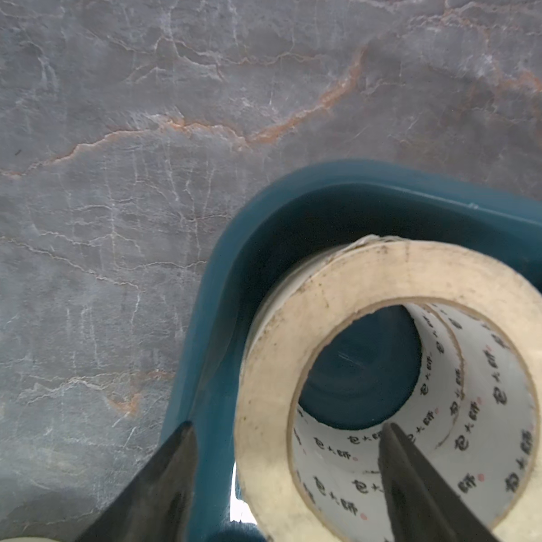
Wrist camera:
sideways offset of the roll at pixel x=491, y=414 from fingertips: 0.08 metres right
